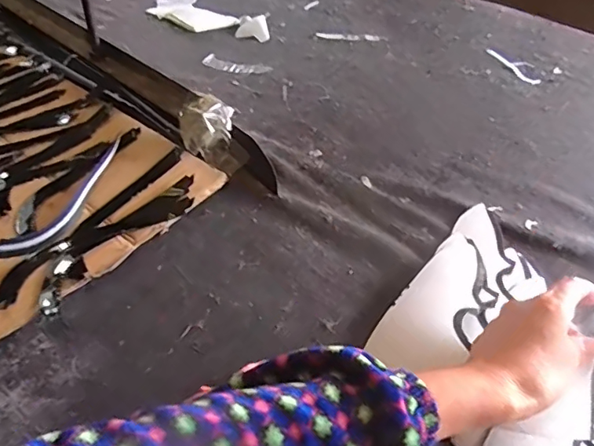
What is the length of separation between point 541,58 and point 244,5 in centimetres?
51.7

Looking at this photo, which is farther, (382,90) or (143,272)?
(382,90)

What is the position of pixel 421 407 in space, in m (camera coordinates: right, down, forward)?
(0.067, 0.099, 0.279)

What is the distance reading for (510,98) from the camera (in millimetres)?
719

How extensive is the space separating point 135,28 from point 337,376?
0.785m

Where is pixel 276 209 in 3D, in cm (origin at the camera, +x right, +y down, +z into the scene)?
(-2.2, -1.5, 54.3)

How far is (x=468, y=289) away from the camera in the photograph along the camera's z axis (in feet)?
1.532

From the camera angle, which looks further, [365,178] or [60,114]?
[60,114]

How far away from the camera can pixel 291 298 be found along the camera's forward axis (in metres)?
0.467

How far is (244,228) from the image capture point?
52.6 centimetres

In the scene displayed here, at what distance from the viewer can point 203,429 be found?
22.4 cm

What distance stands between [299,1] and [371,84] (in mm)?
333

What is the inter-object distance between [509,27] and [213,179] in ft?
2.040

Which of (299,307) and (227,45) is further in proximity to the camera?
(227,45)

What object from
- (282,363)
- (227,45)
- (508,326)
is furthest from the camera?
(227,45)

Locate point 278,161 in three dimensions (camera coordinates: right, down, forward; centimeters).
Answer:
(-2.2, -7.1, 58.1)

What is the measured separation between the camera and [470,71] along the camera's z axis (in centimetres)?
76.9

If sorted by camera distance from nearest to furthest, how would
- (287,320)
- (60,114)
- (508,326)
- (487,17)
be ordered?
(508,326), (287,320), (60,114), (487,17)

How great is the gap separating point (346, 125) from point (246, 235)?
22.8 centimetres

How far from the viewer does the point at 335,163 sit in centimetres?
60.3

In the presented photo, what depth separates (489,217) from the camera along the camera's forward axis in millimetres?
547

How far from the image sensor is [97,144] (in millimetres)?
594

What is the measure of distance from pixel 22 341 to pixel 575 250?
52.5 cm
